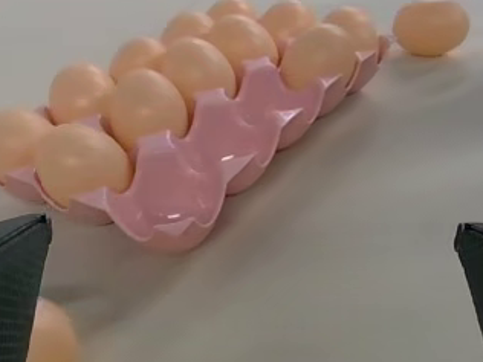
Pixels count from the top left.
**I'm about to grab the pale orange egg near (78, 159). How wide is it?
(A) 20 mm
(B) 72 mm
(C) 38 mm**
(C)

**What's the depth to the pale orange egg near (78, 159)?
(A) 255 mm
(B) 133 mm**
(A)

